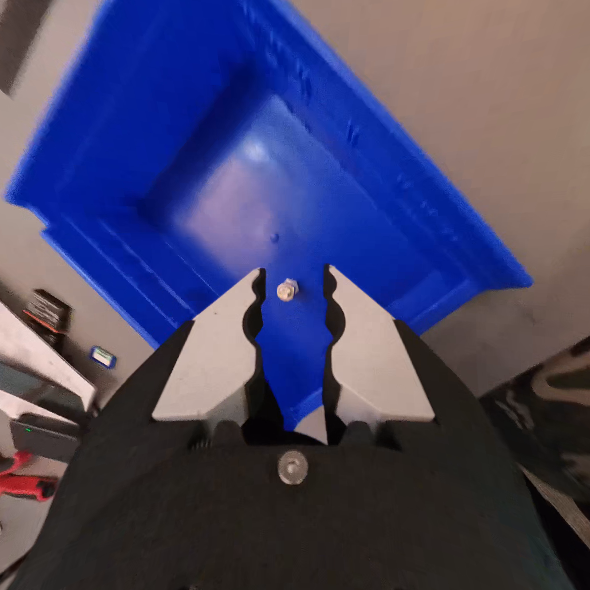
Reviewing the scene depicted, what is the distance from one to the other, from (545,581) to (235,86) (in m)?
0.318

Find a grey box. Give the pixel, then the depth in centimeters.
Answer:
(41, 399), 37.8 centimeters

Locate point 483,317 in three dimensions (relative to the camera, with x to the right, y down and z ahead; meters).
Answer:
(0.183, 0.022, 0.241)

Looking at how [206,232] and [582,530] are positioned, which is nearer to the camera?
[206,232]

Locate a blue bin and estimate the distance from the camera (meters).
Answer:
(191, 127), 0.241 meters

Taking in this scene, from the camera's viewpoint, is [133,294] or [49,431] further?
[49,431]

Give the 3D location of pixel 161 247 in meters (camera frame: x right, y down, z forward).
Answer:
(-0.141, -0.050, 0.262)

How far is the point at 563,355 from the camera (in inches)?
10.10

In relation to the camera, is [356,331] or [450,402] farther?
[356,331]

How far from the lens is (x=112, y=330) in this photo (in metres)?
0.333

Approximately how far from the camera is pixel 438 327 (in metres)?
0.250

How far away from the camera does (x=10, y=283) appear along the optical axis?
342 millimetres

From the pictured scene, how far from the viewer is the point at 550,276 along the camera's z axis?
22.3 cm

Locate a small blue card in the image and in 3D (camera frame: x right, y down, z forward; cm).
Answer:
(102,355), at (-26.8, 8.5, 34.4)

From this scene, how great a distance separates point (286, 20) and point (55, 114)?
154 millimetres

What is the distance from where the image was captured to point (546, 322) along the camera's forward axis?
23.2 centimetres

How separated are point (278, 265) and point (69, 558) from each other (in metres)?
0.232

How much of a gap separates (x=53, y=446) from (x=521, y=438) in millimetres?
710

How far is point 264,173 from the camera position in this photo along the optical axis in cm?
24.1

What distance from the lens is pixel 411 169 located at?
14.3cm
